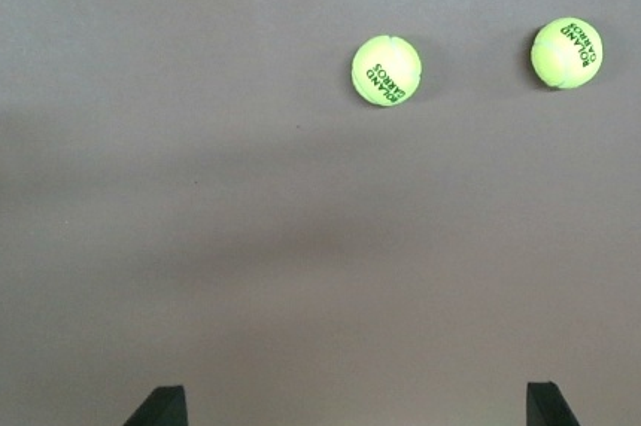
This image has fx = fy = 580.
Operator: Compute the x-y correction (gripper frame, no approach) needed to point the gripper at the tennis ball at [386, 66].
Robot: right 7 millimeters and up 126 millimeters
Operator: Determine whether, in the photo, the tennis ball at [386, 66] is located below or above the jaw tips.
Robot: above
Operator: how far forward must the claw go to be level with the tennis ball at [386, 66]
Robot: 397 millimeters
